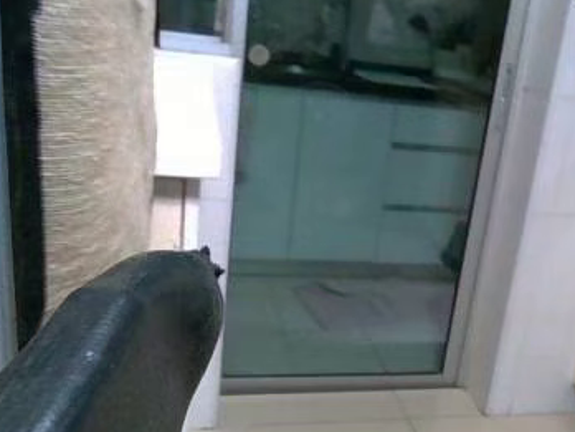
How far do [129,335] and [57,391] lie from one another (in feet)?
0.04

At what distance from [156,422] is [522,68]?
1323mm

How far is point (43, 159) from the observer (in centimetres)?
24.6

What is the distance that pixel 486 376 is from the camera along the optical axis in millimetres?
1417

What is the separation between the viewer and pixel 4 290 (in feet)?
0.84

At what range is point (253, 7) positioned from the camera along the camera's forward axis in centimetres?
121.9

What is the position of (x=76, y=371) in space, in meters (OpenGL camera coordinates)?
(-0.020, -0.015, -0.069)

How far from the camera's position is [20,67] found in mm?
234

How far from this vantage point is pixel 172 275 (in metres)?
0.09

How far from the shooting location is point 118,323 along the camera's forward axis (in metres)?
0.08

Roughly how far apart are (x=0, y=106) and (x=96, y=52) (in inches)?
1.72

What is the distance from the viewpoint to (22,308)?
0.26 meters

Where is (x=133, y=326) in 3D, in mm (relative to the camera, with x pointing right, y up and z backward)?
(-17, -12, -77)

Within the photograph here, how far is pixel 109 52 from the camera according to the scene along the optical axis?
277mm

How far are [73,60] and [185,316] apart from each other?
0.18m

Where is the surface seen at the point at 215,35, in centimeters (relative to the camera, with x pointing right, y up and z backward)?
(-11.5, 29.5, -112.3)
